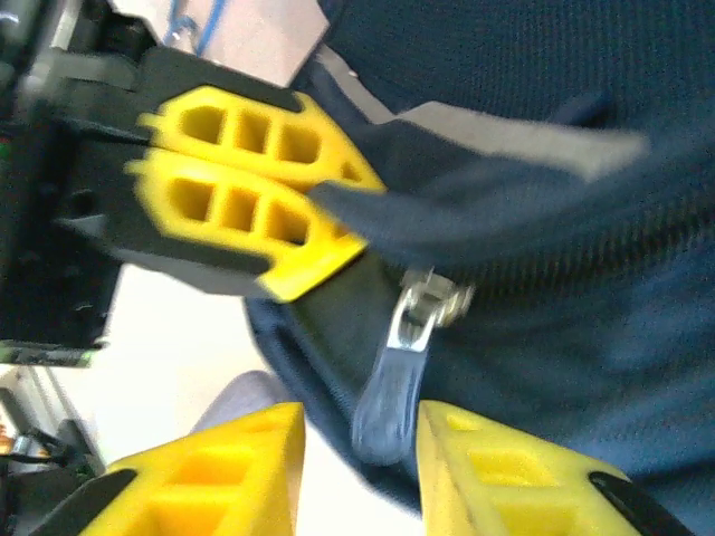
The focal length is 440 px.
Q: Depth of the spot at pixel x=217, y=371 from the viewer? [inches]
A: approximately 14in
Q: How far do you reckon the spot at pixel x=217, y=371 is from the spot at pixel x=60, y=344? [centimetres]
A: approximately 26cm
